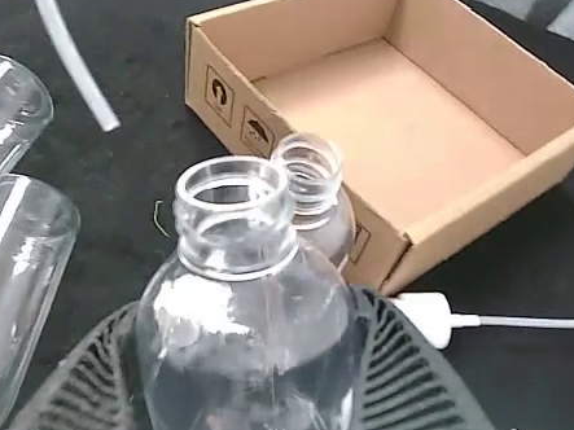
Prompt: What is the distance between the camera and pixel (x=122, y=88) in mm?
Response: 309

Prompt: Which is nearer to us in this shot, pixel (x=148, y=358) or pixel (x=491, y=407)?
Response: pixel (x=148, y=358)

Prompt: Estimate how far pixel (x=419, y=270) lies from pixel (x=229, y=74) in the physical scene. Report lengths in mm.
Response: 122

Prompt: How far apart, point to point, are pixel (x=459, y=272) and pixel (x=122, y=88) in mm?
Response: 195

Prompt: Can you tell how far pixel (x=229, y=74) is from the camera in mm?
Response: 269

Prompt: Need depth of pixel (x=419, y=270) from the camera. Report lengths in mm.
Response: 259

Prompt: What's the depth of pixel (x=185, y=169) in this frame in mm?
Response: 287

